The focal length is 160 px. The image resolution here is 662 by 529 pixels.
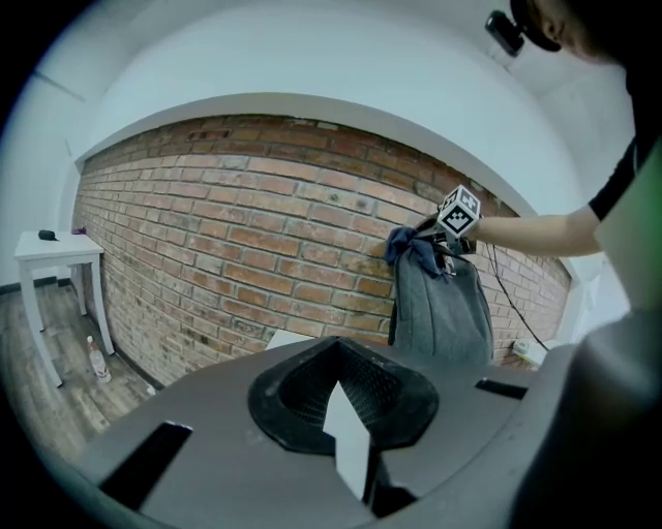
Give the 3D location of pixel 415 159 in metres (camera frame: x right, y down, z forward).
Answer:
(0.279, -0.355, 0.443)

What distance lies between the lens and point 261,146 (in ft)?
1.372

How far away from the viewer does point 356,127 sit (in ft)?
1.256

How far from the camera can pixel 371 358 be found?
0.252 feet

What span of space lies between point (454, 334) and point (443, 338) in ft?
0.104

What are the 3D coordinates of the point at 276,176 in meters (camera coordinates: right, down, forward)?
(-0.178, -0.269, 0.432)

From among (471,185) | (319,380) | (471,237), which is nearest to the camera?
(319,380)

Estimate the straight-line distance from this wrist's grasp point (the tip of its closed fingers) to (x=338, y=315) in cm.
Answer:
38.0

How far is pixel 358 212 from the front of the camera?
1.491 ft

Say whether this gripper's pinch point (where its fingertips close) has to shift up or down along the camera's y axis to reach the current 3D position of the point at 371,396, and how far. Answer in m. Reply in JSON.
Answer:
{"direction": "down", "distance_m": 0.023}

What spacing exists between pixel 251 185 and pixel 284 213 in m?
0.149

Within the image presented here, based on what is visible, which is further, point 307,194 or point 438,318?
point 307,194

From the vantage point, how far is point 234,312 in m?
0.455

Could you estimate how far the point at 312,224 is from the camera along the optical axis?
0.448 meters

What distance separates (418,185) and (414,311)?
413 mm

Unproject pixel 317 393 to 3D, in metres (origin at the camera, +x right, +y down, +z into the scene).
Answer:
(-0.011, 0.082, 0.081)

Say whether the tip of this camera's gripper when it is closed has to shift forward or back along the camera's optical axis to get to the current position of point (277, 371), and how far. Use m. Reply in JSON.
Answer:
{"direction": "back", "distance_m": 0.047}

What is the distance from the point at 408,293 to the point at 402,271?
0.065 meters

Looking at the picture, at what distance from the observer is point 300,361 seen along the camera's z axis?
0.242 feet

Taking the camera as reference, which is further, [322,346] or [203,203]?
[203,203]

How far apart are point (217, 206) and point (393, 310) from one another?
66.3cm

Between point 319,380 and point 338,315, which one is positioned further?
point 338,315

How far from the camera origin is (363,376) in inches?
3.09

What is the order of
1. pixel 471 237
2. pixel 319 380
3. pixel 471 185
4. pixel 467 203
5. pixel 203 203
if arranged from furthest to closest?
pixel 471 185
pixel 203 203
pixel 471 237
pixel 467 203
pixel 319 380

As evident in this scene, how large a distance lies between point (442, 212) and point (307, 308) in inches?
17.50

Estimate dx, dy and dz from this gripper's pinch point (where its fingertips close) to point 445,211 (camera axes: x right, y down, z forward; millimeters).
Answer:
(232, -165, 177)

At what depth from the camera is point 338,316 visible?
1.552 feet
